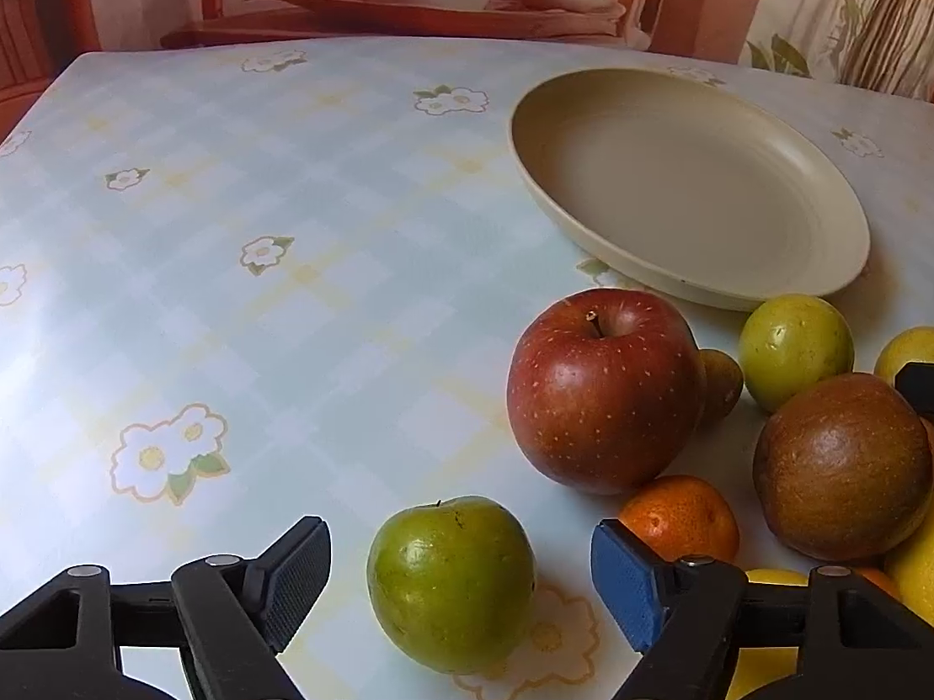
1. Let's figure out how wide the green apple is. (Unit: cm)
3.7 cm
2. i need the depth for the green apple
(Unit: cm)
12.4 cm
